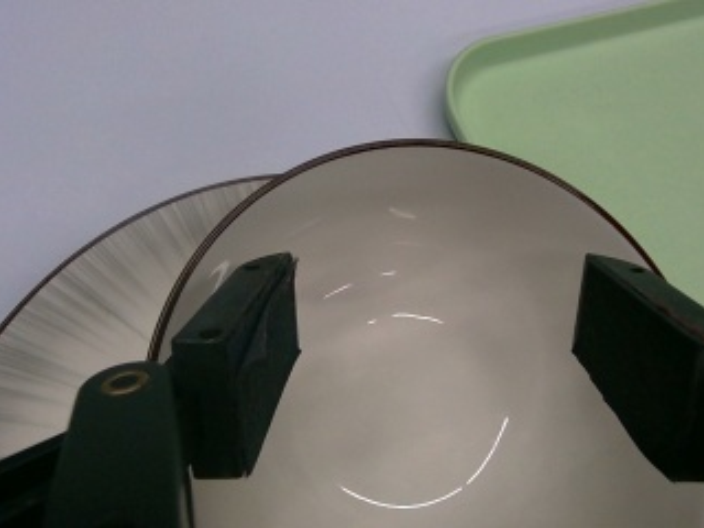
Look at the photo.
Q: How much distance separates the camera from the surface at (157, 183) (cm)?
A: 18.3
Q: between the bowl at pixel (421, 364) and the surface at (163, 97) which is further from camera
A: surface at (163, 97)
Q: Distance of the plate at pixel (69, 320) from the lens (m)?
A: 0.140
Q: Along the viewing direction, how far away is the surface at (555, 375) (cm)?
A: 14.3
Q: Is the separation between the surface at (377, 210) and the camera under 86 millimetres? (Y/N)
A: N.
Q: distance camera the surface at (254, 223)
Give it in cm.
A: 10.1
